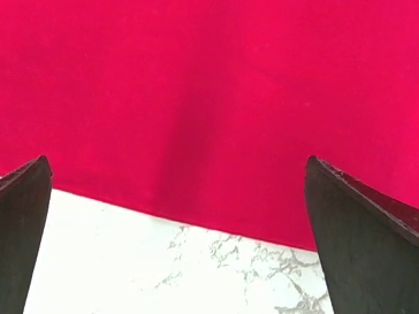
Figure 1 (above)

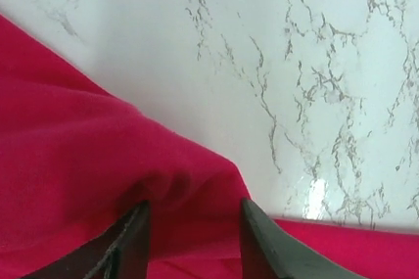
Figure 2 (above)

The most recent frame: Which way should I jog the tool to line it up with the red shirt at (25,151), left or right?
Left.
